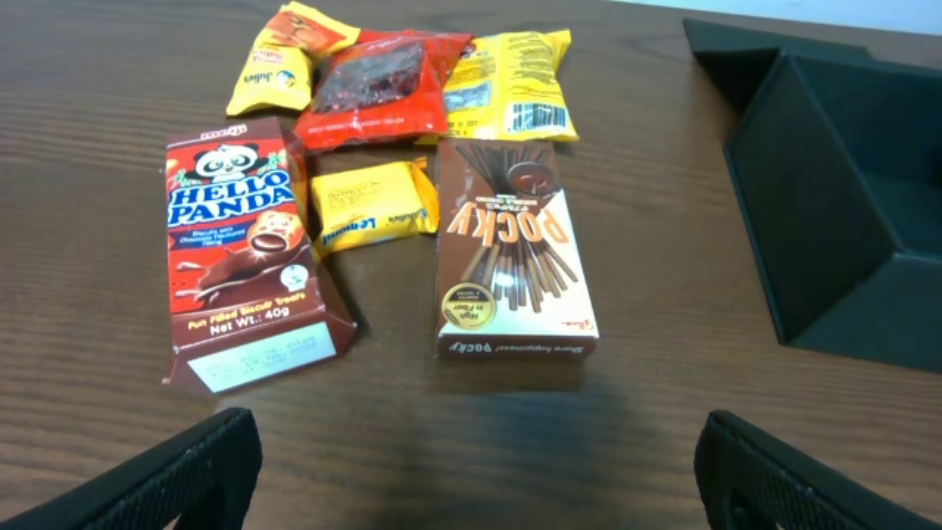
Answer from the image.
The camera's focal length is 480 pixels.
> If the yellow packet seen at (x=302, y=36) were pushed to the right in the image, would it end up nearer the photo's centre?
Yes.
> Would the yellow packet seen at (x=302, y=36) be left of centre in a horizontally flipped copy of this image?
No.
